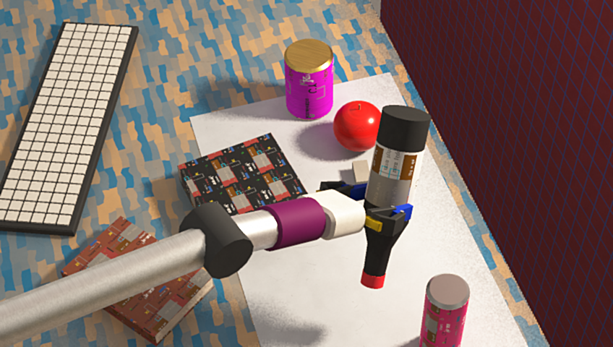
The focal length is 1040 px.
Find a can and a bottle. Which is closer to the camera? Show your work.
Can: at (309, 79), depth: about 154.0 cm
Bottle: at (392, 179), depth: about 124.8 cm
Compare the depths: 124.8 < 154.0
Closer to the camera: bottle
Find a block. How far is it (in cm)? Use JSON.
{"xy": [361, 171], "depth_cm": 151.9}
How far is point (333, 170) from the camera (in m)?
1.547
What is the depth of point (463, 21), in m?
2.061
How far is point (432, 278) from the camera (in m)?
1.260
